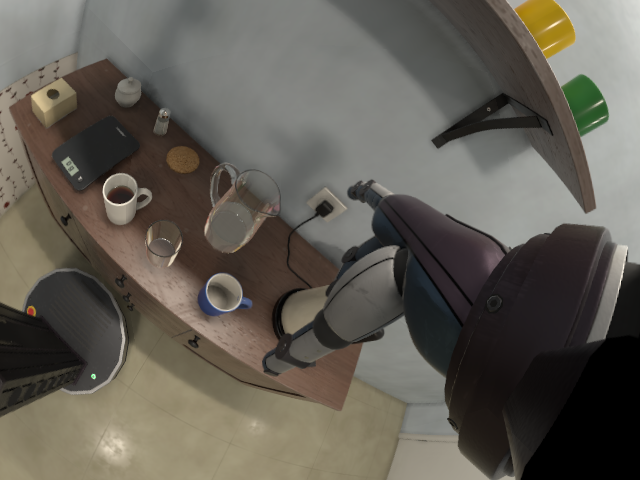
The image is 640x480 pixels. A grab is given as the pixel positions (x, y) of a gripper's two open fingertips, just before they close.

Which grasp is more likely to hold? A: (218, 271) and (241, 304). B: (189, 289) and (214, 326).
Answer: A

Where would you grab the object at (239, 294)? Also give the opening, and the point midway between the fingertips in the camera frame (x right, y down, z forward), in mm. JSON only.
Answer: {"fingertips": [[201, 284], [223, 316]], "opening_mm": 90, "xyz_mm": [-248, 139, 523]}

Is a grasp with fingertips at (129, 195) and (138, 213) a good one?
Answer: Yes

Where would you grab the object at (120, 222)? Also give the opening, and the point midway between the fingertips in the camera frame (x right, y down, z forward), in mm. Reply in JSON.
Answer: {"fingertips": [[129, 192], [136, 218]], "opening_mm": 67, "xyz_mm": [-396, -74, 416]}

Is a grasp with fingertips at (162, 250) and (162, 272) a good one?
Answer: Yes

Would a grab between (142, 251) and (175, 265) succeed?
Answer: Yes

